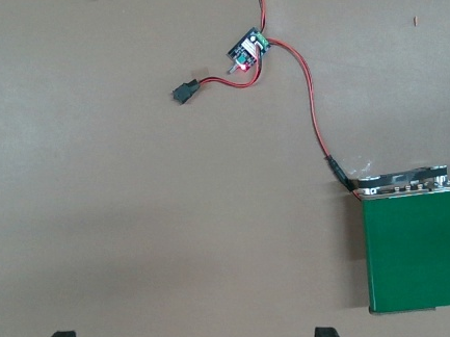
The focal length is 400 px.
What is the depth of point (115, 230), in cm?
58.9
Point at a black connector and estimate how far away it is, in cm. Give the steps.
Pixel: (184, 91)
Edges: (176, 100), (195, 80)
Apparent size = √((195 - 176)² + (100 - 80)²) = 28 px
Physical size ≈ 3.8 cm
Distance from the camera = focal length · physical size / apparent size = 400 · 3.8 / 28 = 54.3 cm
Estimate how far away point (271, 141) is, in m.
0.564
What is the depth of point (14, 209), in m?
0.591
